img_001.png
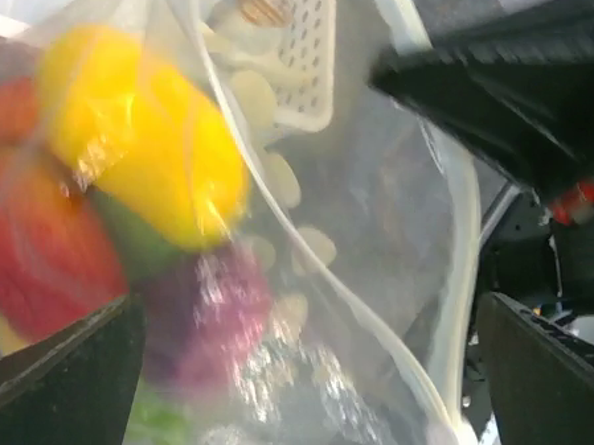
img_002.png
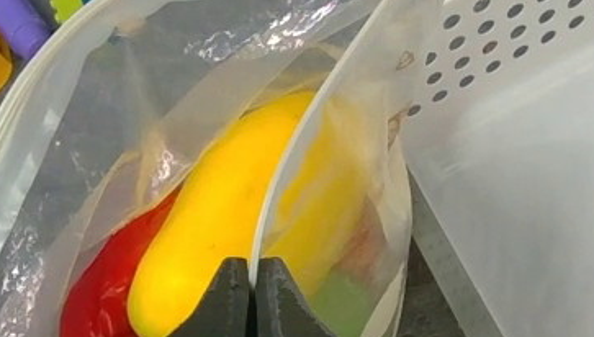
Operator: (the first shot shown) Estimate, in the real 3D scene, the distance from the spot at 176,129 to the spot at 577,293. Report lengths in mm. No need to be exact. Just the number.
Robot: 351
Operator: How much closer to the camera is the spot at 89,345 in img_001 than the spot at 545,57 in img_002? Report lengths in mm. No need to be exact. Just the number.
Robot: 252
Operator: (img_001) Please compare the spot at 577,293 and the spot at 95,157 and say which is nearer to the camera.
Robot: spot at 95,157
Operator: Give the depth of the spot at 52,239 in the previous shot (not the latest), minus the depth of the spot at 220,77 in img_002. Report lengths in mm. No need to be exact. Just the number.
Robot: 36
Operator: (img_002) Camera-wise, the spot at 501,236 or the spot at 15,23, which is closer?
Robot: spot at 501,236
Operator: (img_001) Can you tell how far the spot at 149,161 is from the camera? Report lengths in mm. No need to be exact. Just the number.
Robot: 225
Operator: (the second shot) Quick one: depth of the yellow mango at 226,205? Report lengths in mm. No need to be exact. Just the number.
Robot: 210
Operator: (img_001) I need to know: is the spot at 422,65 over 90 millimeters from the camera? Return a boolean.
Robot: True
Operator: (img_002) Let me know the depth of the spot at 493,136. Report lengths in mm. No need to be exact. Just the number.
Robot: 365
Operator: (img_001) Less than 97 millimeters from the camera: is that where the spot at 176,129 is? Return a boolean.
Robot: False
